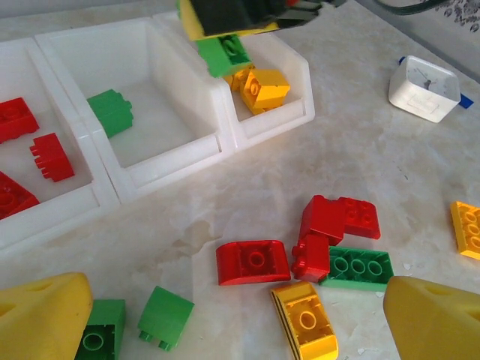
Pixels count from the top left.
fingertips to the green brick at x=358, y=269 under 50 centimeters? yes
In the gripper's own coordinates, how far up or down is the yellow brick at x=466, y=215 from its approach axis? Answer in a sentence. The gripper should go 10.4 centimeters down.
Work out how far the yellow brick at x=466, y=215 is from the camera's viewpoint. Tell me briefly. About 32.5 centimeters.
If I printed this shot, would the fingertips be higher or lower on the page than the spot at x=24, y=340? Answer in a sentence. The fingertips are higher in the shot.
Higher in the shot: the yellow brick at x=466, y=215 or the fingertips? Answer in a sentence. The yellow brick at x=466, y=215 is higher in the shot.
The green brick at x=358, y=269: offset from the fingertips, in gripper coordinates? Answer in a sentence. It's 11.0 centimeters right, 11.5 centimeters down and 13.6 centimeters forward in the gripper's frame.
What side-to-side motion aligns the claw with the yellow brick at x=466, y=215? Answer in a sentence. It's 25.5 centimeters right.
